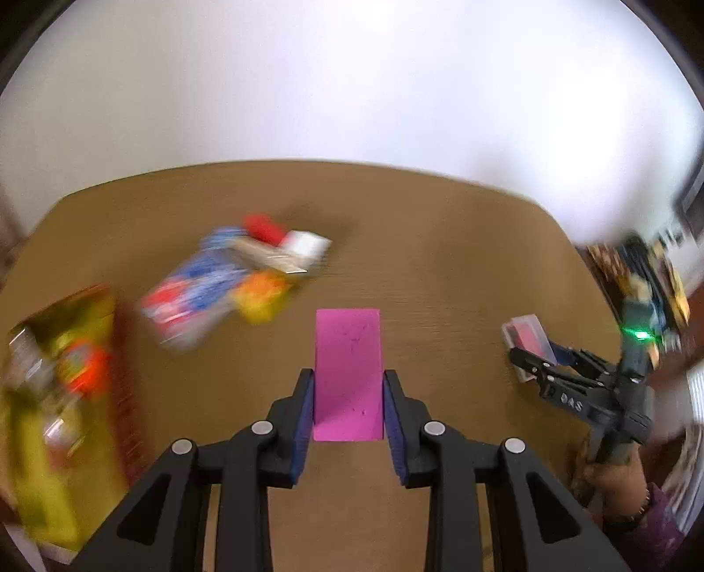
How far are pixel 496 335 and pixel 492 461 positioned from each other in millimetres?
245

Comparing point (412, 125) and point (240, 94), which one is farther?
point (412, 125)

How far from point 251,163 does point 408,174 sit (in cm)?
27.4

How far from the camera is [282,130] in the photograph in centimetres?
39.3

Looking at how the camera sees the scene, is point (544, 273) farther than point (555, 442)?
Yes

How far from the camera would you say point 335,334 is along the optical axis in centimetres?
11.4

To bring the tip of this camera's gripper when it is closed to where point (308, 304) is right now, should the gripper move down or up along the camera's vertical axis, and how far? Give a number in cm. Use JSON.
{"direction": "up", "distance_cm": 3.1}

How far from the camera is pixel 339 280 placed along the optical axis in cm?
28.6

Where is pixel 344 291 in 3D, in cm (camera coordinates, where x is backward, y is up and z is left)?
(-27.9, 0.9, 0.7)

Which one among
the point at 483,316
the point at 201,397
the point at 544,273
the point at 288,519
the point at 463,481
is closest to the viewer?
the point at 463,481

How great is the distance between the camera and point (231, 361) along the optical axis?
21.7 centimetres

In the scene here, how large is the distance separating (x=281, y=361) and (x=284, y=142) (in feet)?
1.267

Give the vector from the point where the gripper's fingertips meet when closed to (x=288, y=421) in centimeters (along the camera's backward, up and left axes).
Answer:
(5.0, -0.4, 2.0)

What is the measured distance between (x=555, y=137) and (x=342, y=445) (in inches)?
28.07

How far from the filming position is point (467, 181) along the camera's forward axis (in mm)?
476

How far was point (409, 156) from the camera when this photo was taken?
46.3 cm

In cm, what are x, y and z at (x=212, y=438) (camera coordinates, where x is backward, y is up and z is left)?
(-17.7, -11.0, 11.2)

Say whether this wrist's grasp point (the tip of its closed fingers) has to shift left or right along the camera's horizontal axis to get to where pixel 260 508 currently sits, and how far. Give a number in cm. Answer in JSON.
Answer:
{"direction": "left", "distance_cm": 2.1}

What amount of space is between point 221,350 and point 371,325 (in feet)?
0.546

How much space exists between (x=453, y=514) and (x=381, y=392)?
63mm

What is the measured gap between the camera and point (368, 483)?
176mm

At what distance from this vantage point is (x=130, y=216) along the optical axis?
30.1cm

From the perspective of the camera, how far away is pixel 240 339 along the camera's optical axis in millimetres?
230

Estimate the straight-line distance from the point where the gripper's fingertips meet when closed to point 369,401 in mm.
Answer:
28

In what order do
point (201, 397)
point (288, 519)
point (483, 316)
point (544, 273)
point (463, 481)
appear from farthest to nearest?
point (544, 273)
point (483, 316)
point (201, 397)
point (288, 519)
point (463, 481)

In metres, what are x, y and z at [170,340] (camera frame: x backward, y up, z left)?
(-0.216, -0.038, 0.173)

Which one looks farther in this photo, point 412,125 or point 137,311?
point 412,125
